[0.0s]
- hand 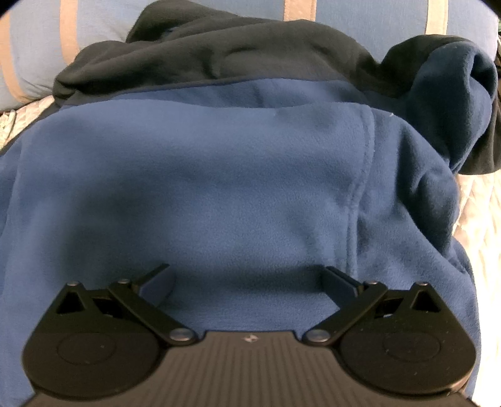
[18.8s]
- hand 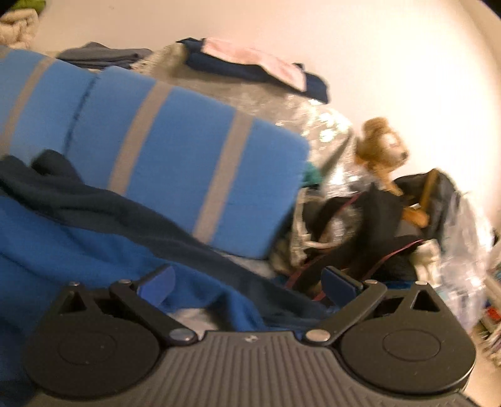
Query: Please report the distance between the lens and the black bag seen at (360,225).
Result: 52.1 cm.
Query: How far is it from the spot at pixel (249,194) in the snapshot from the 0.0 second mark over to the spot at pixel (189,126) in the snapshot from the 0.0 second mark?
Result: 6.7 cm.
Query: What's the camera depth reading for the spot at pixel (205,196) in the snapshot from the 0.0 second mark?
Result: 15.8 cm.
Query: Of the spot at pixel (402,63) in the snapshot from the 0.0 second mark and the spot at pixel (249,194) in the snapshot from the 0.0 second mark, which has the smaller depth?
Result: The spot at pixel (249,194) in the snapshot from the 0.0 second mark.
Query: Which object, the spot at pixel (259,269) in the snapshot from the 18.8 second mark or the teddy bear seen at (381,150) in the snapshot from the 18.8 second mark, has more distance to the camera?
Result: The teddy bear seen at (381,150) in the snapshot from the 18.8 second mark.
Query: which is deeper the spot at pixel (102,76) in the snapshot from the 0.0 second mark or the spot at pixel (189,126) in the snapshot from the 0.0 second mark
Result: The spot at pixel (102,76) in the snapshot from the 0.0 second mark.
